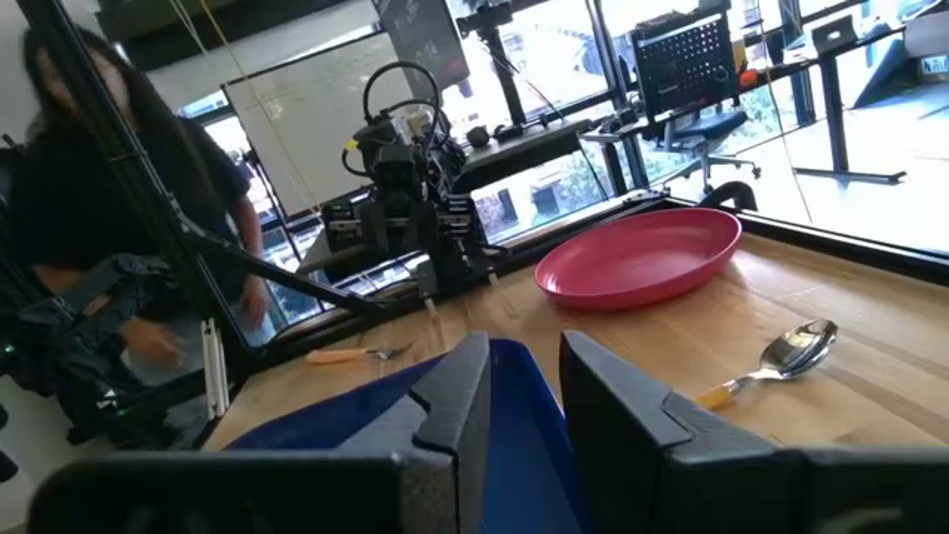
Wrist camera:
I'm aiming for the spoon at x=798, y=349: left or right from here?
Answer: Right!
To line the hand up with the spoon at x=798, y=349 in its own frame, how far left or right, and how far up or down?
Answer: 22.1 centimeters to the right, 12.4 centimeters down.
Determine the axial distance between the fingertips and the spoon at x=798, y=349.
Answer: Approximately 21.3 centimeters.
